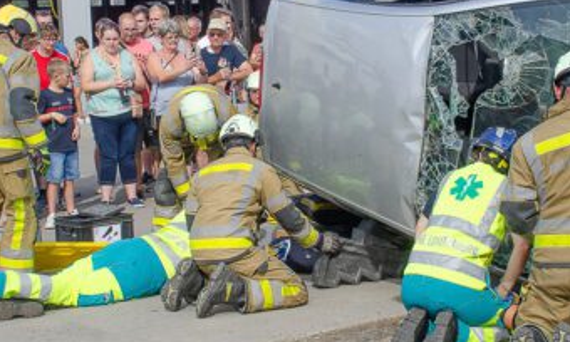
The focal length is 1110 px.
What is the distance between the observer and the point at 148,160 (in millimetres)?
11657

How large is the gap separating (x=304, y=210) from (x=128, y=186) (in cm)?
334

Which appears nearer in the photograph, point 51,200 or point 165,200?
point 165,200

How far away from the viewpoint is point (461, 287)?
5.55 m

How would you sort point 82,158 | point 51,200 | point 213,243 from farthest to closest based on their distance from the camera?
point 82,158 > point 51,200 > point 213,243

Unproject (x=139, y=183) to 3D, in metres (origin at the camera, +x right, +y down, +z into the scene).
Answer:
(-1.46, 0.13, 11.18)

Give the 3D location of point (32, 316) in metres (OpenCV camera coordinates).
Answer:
(-1.55, 0.89, 6.80)

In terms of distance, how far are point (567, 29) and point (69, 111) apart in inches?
221

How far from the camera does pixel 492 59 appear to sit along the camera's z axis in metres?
6.20

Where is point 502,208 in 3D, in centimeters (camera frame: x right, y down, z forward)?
(105, 18, 532)

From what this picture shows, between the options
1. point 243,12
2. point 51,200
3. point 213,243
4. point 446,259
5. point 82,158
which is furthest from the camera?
point 243,12

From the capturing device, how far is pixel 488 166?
18.8 ft

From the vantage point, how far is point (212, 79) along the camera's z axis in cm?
1074

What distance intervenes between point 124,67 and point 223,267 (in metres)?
4.38

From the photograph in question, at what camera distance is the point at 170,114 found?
769 cm

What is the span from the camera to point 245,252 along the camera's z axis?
21.8 ft

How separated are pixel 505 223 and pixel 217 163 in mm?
1969

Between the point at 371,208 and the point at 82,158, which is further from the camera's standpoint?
the point at 82,158

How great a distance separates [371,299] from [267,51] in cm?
206

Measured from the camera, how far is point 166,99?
34.3 ft

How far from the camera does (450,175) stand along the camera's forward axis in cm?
585

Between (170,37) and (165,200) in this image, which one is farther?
(170,37)

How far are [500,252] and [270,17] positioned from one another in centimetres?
267
